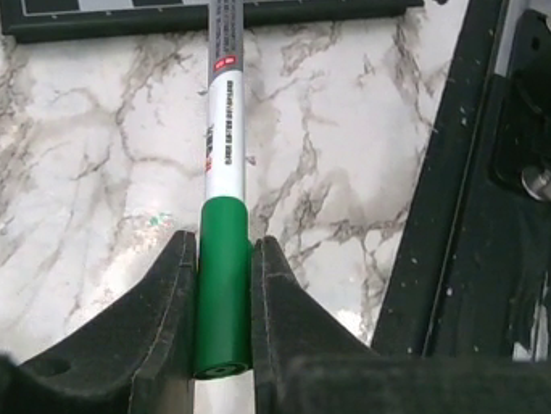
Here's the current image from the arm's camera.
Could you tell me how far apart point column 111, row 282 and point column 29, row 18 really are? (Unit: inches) They're about 7.3 in apart.
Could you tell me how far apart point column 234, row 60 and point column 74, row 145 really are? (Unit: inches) They're about 9.2 in apart.
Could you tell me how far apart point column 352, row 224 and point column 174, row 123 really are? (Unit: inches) They're about 5.2 in apart.
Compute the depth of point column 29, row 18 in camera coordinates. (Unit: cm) About 39.7 cm.
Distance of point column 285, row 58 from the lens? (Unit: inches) It's roughly 18.2 in from the lens.
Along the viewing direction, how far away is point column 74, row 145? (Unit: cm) 38.2 cm, roughly.
